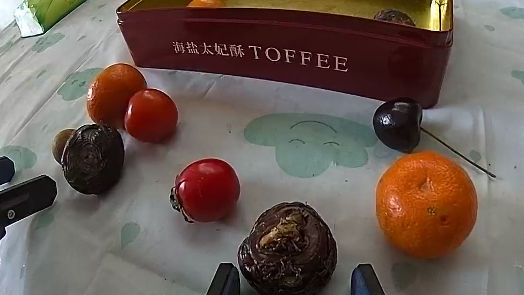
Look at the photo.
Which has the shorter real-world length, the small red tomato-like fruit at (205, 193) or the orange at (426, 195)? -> The small red tomato-like fruit.
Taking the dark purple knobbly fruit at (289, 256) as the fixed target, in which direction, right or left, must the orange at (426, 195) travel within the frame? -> Left.
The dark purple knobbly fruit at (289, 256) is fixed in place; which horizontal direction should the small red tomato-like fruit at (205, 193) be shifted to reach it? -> Right.
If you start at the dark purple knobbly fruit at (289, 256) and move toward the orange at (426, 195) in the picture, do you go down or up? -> Up.
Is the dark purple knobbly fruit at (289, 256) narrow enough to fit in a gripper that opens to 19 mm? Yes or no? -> No.
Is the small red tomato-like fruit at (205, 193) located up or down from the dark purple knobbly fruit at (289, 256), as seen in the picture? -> Up.
